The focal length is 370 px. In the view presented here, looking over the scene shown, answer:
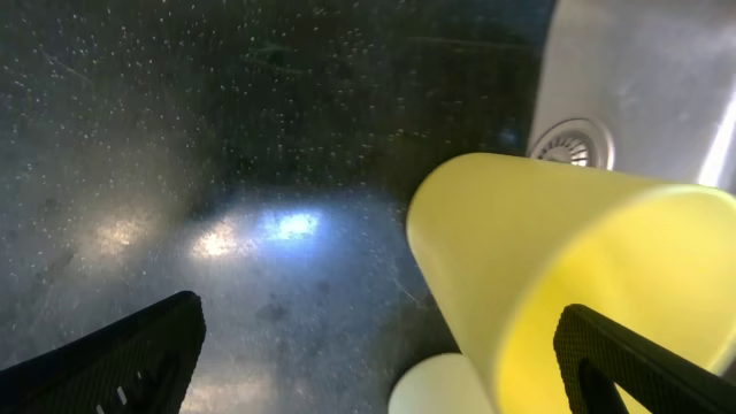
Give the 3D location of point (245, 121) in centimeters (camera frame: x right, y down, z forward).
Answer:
(-3.9, -3.0, 12.7)

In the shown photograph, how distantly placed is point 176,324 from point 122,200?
0.06 meters

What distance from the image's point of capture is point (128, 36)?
0.11 m

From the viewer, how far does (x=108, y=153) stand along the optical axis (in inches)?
4.67

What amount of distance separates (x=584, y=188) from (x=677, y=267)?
0.139 ft

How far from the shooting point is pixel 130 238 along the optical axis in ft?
0.42

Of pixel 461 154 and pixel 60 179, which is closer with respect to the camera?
pixel 60 179

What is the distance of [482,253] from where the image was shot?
3.77 inches

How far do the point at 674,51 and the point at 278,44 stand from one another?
17.8 centimetres

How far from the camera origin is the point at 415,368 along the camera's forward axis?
181 mm

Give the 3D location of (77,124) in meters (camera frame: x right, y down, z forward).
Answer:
(-0.087, -0.026, 0.114)

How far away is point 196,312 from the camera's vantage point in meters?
0.10

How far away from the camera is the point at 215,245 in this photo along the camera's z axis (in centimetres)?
13.8

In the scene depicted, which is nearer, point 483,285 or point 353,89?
point 483,285

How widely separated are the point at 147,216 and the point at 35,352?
0.211 feet

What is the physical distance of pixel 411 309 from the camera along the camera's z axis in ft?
0.56

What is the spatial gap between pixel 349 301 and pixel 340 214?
0.04 metres

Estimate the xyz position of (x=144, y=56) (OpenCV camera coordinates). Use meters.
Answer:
(-0.066, -0.047, 0.114)

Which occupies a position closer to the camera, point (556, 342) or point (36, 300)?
point (556, 342)

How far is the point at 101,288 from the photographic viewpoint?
13.1cm

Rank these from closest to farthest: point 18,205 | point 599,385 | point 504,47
1. point 599,385
2. point 18,205
3. point 504,47

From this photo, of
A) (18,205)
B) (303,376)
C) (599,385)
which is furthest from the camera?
(303,376)

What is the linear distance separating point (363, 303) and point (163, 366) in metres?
0.09
